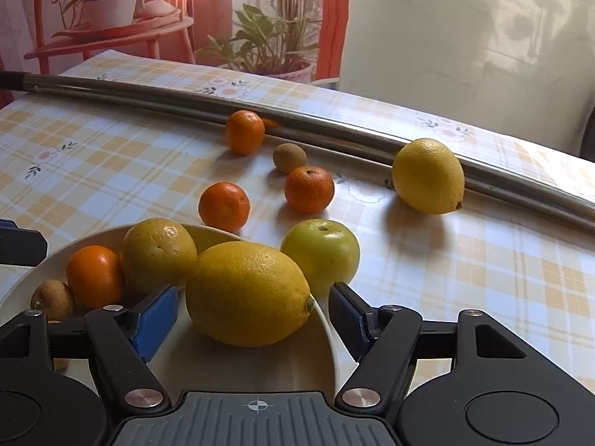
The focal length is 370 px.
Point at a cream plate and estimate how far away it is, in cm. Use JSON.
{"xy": [189, 363], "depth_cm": 18.6}
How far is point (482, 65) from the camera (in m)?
1.10
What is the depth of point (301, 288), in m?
0.17
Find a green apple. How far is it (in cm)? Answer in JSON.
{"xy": [323, 247], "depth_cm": 20.5}
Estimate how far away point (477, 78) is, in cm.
114.2
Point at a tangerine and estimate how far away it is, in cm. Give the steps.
Position in the image: (310, 189)
Endpoints: (284, 190), (334, 190)
Apparent span = 334 - 284 = 50 px
Real span ≈ 3.7 cm
Distance = focal length × real span / apparent span = 370 × 3.7 / 50 = 27.4 cm
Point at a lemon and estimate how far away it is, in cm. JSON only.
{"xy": [246, 296], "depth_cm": 16.6}
